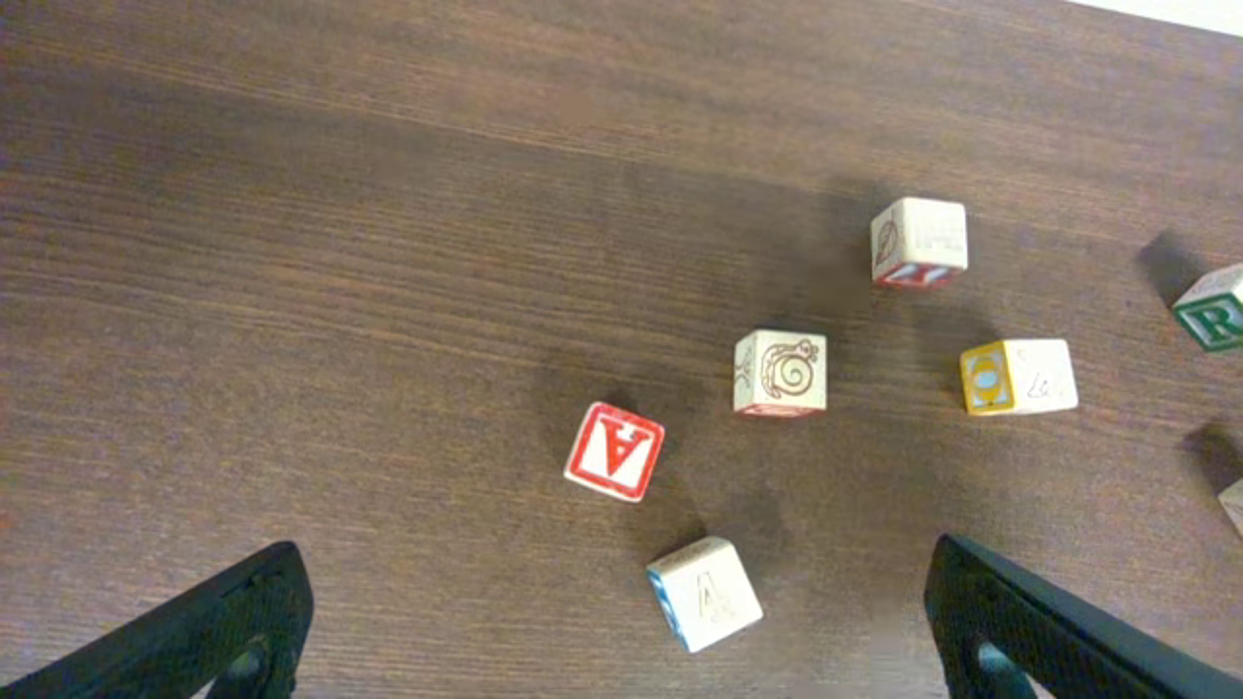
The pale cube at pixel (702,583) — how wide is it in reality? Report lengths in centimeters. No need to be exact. about 3 cm
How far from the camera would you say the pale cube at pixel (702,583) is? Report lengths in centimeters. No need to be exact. about 24 cm
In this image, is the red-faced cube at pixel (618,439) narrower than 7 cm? yes
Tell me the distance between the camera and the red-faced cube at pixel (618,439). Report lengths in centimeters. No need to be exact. about 24 cm
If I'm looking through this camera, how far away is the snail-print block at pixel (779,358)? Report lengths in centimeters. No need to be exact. about 26 cm
